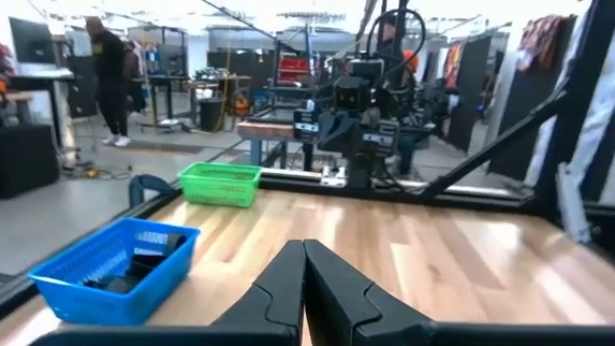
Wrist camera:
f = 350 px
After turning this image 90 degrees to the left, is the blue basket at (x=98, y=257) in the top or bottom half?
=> bottom
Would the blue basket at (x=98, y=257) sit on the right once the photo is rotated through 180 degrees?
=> yes
